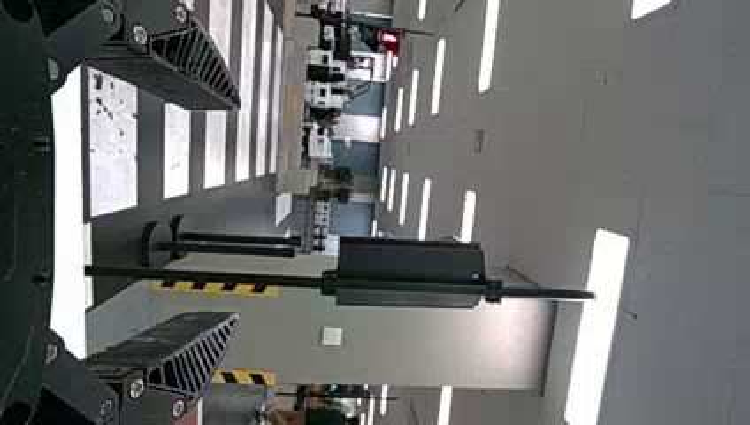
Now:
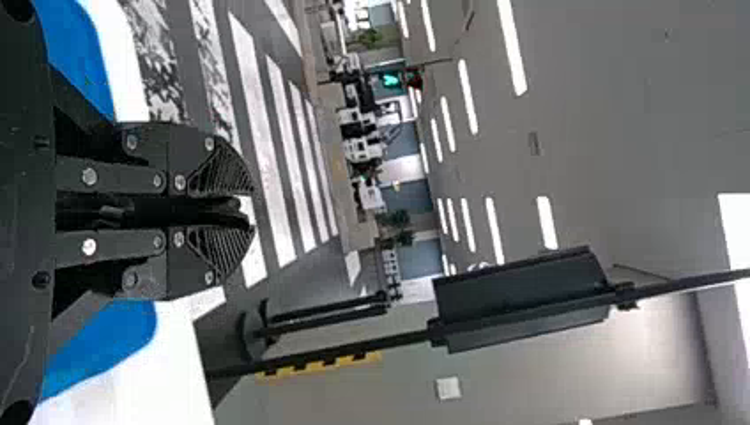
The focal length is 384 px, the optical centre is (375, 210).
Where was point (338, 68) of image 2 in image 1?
[322, 4]
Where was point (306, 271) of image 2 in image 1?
[231, 200]
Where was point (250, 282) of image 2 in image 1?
[168, 195]
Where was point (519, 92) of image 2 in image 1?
[481, 89]
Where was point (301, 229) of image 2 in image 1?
[237, 157]
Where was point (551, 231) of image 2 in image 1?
[469, 225]
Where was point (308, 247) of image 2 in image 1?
[240, 177]
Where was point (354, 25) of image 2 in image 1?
out of view
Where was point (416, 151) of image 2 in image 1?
[378, 114]
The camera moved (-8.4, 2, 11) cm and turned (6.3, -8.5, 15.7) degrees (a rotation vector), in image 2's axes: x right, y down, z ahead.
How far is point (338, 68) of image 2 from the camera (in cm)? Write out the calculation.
Same point in image 1: (322, 4)
Lens distortion: small
Without the rotation = (322, 4) rotated by (-6.3, 8.5, -15.7) degrees = (335, 71)
Shift in x = 335 - 338 = -3 px, too small to triangulate
Estimated depth: about 818.3 cm
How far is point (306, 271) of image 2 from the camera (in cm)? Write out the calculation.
Same point in image 1: (231, 200)
Lens distortion: small
Without the rotation = (231, 200) rotated by (-6.3, 8.5, -15.7) degrees = (300, 272)
Shift in x = 300 - 306 = -6 px, too small to triangulate
Estimated depth: about 388.4 cm
